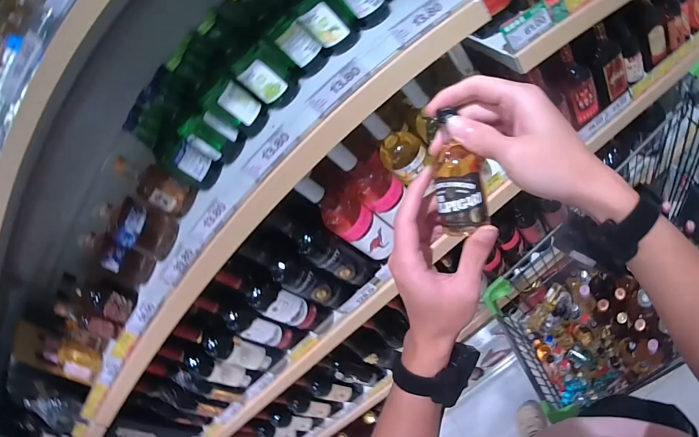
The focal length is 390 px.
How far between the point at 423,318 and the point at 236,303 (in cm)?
56.0

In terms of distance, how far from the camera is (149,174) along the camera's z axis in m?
0.708

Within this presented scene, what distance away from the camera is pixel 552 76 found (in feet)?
2.142

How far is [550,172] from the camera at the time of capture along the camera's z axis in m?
0.234

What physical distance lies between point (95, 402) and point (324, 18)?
982mm

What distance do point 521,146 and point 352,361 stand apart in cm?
93.6

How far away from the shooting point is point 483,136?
10.67 inches

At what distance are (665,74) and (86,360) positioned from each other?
1698 mm

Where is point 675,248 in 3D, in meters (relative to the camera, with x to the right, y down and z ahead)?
(0.229, 0.013, 0.205)

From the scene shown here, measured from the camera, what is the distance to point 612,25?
1.948 feet

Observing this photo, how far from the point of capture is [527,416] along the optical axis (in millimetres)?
1193

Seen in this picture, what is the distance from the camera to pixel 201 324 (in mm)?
787

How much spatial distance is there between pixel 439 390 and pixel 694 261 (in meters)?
0.263

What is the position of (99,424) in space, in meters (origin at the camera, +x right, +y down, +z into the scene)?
(-0.729, 0.515, 0.799)

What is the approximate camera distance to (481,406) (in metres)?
1.439

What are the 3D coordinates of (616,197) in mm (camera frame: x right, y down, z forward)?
(183, -20, 224)

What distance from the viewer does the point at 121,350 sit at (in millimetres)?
694

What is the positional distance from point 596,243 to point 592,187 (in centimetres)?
5.4
